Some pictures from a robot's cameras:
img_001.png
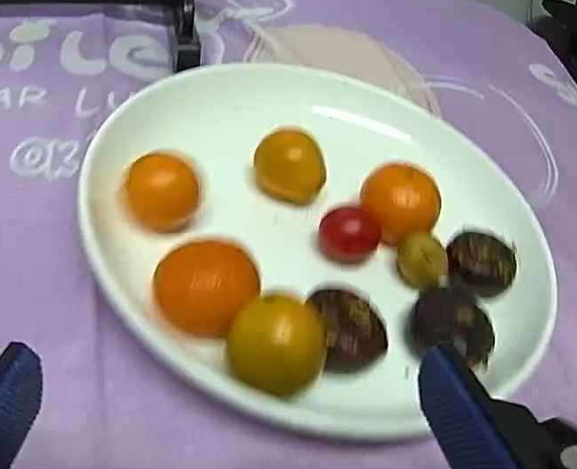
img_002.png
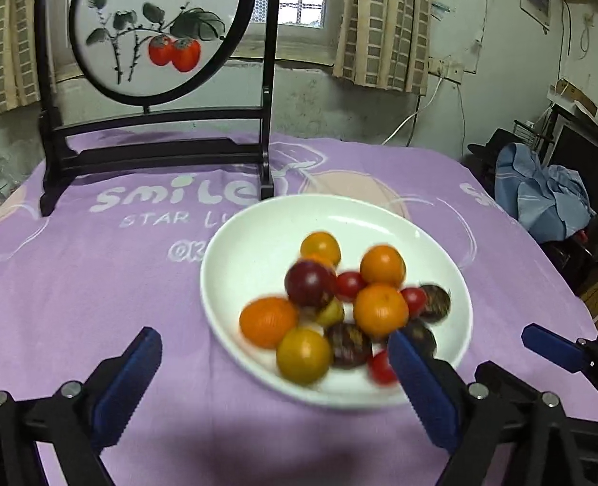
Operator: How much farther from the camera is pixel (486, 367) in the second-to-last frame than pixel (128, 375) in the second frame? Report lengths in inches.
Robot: 6.3
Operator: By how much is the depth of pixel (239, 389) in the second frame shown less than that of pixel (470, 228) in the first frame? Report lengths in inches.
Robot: 5.1
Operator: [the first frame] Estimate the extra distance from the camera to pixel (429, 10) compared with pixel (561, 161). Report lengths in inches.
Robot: 5.5
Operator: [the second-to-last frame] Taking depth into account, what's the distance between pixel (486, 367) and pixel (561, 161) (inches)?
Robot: 9.6
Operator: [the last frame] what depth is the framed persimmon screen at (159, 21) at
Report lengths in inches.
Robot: 10.0
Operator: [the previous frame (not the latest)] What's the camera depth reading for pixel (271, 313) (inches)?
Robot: 7.5
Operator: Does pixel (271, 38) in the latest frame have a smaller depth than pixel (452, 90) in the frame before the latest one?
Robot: yep
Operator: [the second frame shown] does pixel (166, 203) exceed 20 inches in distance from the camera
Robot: nope
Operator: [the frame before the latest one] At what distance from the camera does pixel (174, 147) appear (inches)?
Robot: 11.7
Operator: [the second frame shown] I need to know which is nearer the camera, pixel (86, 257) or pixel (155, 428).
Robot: pixel (155, 428)
